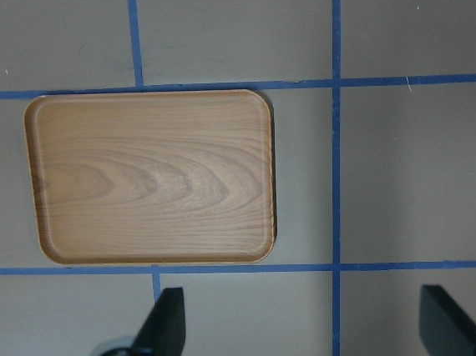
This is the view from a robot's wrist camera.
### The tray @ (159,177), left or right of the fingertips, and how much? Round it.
0.16m left or so.

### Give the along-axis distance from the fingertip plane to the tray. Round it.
The tray: 0.34m.

